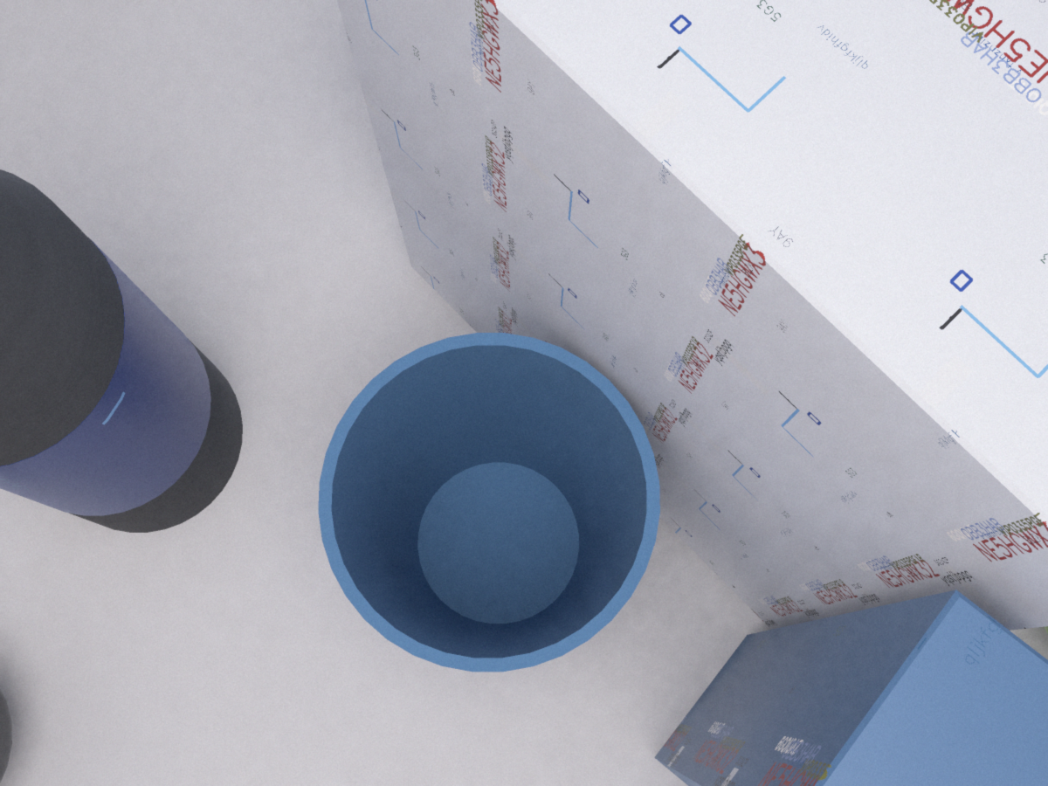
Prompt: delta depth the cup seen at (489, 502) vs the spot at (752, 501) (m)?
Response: 0.099 m

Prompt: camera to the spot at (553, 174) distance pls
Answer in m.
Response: 0.214 m

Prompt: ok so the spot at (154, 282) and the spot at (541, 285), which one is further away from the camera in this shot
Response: the spot at (154, 282)

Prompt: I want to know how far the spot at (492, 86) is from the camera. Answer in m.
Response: 0.205 m

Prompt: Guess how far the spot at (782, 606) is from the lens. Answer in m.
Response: 0.329 m

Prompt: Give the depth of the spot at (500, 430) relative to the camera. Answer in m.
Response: 0.346 m

